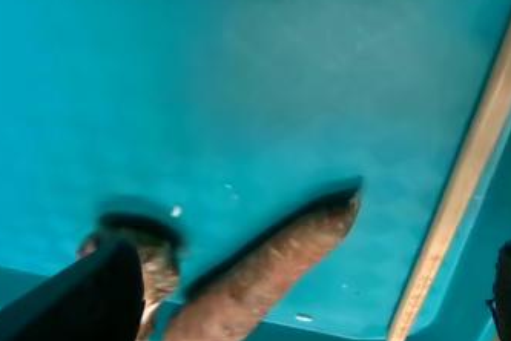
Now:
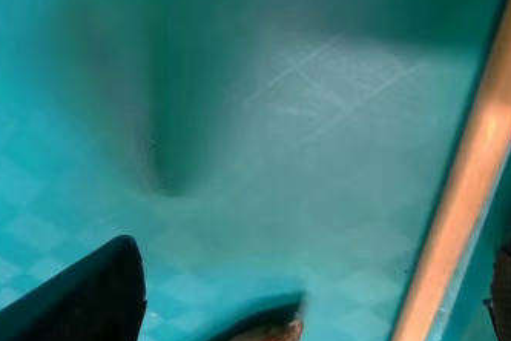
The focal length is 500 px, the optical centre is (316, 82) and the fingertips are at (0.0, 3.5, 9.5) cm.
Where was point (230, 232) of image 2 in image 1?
[300, 117]
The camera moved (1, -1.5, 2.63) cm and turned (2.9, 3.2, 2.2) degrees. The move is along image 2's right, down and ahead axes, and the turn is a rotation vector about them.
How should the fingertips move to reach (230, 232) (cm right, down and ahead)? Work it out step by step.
Match in image 1: (300, 117)
Lens distortion: small
Without the rotation = (300, 117) rotated by (-2.9, -3.2, -2.2) degrees = (274, 144)
Shift in y = 144 - 232 = -88 px
Pixels from centre = 144 - 82 = 62 px
Depth = (focal length · move down - pixels from centre · move ahead) / shift = (500 · (-1.5) - 62 · 2.63) / (-88) = (-750 - 163.06) / (-88) = -913.06 / (-88) = 10.4 cm
Right of the camera = (x - centre x) · depth / focal length = (230 - 316) · 10.4 / 500 = -1.8 cm
Down from the camera = (y - centre y) · depth / focal length = (232 - 82) · 10.4 / 500 = 3.1 cm
From the fingertips = (right, down, depth) - fingertips = (-1.8, 3.1, 10.4) - (0.0, 3.5, 9.5) = (-1.8, -0.4, 0.9) cm
Between the fingers? maybe
